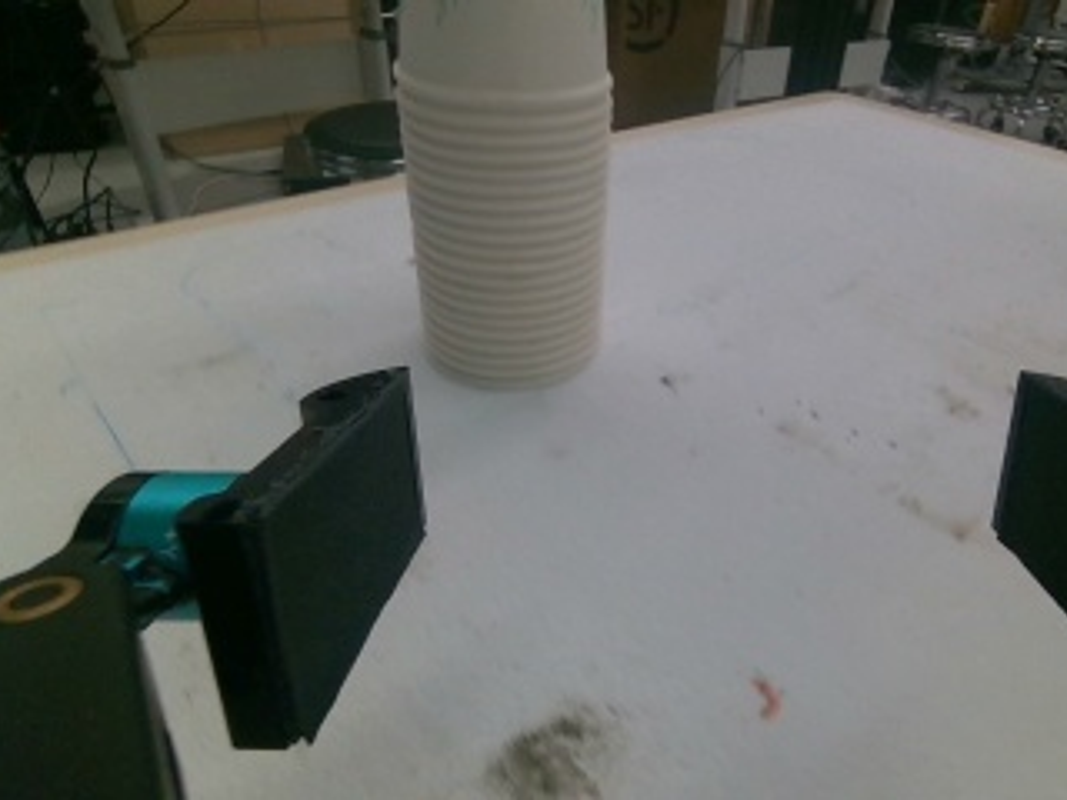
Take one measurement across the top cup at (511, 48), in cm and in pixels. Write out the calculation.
Actual size ≈ 6.2 cm
Opposite edges: (401, 48), (605, 48)
Apparent size = 605 − 401 = 204 px
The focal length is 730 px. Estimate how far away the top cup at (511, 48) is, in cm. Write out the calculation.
Depth = focal length × actual size / apparent size = 730 × 6.2 / 204 = 22.2 cm
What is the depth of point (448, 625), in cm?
18.7
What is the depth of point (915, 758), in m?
0.167
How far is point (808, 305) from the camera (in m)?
0.351
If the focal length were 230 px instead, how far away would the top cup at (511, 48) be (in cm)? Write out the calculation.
Depth = focal length × actual size / apparent size = 230 × 6.2 / 204 = 7.0 cm
